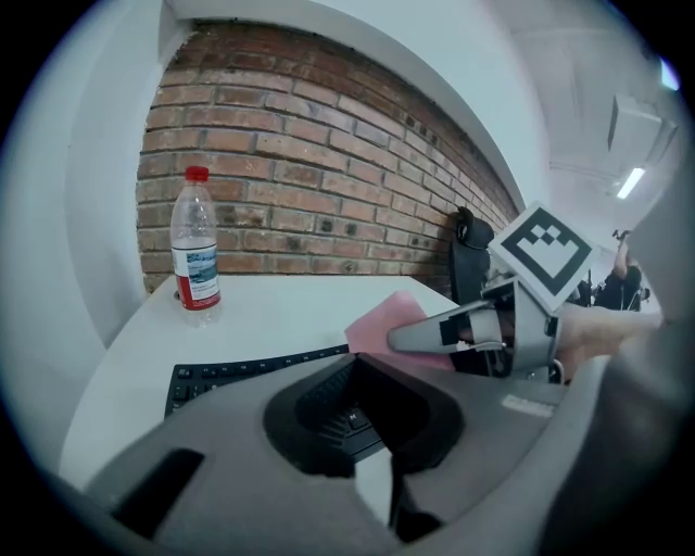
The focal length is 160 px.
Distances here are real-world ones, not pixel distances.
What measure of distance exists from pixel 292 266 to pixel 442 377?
442 mm

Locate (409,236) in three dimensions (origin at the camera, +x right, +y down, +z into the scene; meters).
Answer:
(0.227, -0.156, 0.603)

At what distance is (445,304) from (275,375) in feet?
1.703

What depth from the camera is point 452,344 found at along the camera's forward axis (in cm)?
10.7

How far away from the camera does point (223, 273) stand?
364mm

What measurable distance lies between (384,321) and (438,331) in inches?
2.72

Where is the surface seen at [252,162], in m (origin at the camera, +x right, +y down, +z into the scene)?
(-0.229, -0.266, 0.303)

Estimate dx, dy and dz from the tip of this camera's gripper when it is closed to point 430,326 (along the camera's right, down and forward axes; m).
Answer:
(0.057, -0.012, 0.014)

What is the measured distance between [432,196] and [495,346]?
2.162ft

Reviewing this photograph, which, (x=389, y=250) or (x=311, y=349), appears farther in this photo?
(x=389, y=250)

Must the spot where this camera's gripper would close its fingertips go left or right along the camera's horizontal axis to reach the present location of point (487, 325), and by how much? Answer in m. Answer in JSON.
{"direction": "right", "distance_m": 0.089}

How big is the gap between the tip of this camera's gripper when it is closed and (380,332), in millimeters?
73

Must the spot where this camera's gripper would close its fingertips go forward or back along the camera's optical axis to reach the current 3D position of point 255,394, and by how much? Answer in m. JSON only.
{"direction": "back", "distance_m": 0.057}

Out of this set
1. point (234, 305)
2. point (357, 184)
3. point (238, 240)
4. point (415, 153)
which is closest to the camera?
point (234, 305)

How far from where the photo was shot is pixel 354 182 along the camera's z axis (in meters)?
0.433

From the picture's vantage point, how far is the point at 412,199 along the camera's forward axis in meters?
0.542

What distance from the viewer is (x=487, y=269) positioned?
724mm

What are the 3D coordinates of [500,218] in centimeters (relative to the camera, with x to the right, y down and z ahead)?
(115.4, -44.8, 97.3)

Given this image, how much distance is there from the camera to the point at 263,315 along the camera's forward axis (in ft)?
0.884

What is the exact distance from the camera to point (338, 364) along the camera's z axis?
9.4 cm

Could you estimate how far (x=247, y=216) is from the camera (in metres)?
0.346

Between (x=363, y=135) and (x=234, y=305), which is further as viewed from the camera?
(x=363, y=135)

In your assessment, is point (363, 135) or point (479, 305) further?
point (363, 135)

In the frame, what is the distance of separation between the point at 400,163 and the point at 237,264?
578 millimetres

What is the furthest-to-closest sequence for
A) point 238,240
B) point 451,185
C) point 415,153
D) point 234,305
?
point 451,185
point 415,153
point 238,240
point 234,305

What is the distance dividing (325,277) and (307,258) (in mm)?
77

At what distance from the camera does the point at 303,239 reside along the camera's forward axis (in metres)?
0.432
